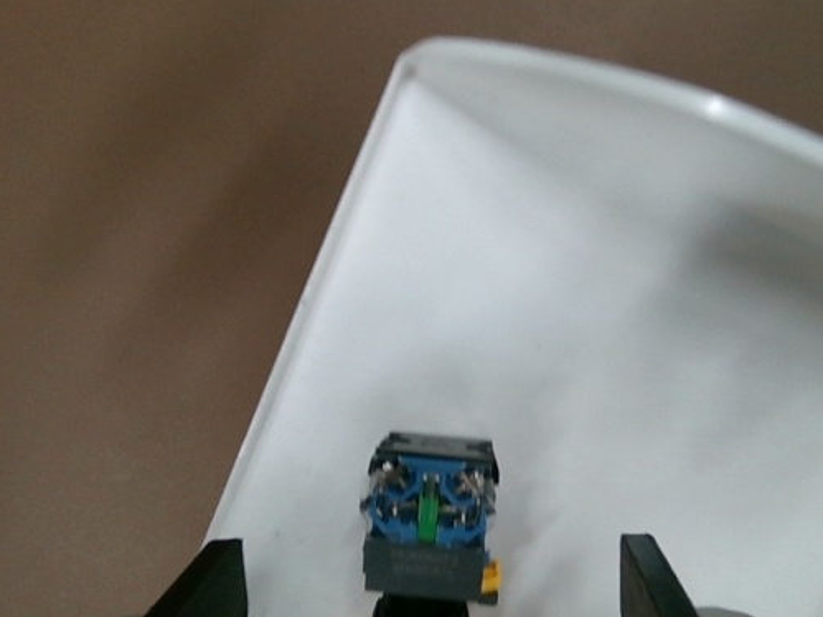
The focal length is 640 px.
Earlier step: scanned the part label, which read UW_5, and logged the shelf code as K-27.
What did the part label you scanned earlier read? The part label read UW_5.
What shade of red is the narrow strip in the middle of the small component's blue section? Green
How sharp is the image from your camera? Soft and slightly blurry
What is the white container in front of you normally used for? Holding small items
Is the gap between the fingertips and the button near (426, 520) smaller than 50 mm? yes
